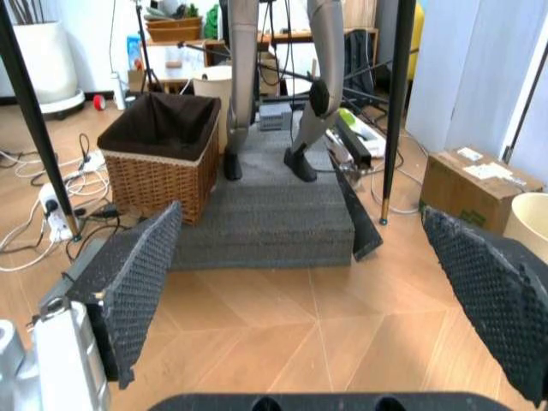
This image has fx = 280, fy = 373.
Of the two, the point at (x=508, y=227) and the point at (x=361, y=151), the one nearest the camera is the point at (x=508, y=227).
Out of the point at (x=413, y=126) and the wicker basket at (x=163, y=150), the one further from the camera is the point at (x=413, y=126).
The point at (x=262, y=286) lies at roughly 91.5 cm from the camera.
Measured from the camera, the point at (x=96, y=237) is 111.9 cm away.
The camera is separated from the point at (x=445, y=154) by 109.0 cm.
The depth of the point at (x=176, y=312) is 85.2 cm.
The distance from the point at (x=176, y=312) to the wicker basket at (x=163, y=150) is 38.1 cm.
